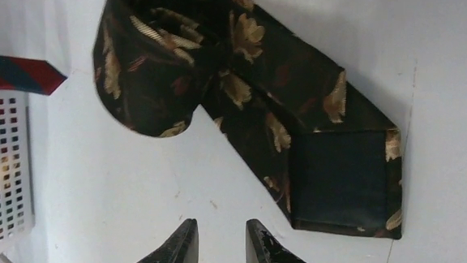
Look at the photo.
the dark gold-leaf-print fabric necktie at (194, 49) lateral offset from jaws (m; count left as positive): 0.013
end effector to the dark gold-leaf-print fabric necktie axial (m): 0.081
